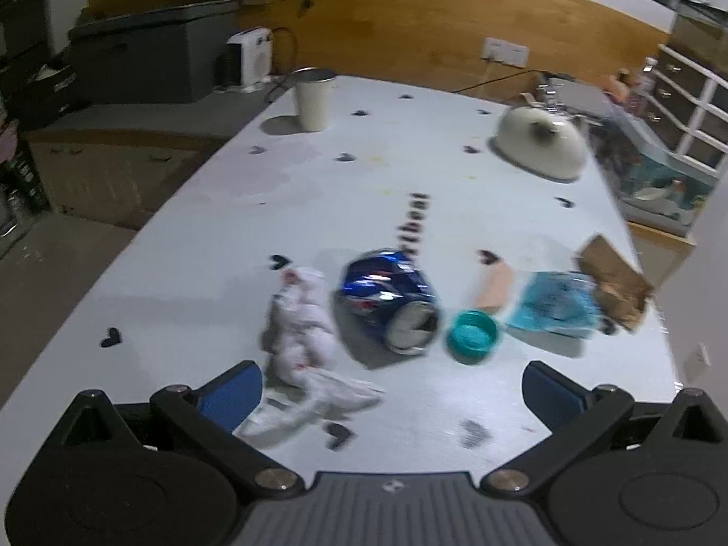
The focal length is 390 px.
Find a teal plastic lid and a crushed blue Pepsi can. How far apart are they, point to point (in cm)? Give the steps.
Teal plastic lid: at (473, 334), depth ≈ 38.6 cm
Crushed blue Pepsi can: at (385, 291), depth ≈ 35.8 cm
Difference across the image ≈ 9.8 cm
Depth difference = 38.6 - 35.8 = 2.8 cm
Straight-line distance = sqrt(difference across the image^2 + depth difference^2) = sqrt(9.8^2 + 2.8^2) = 10.2 cm
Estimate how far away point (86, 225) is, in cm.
147.9
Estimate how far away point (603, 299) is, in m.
0.419
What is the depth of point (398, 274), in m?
0.378
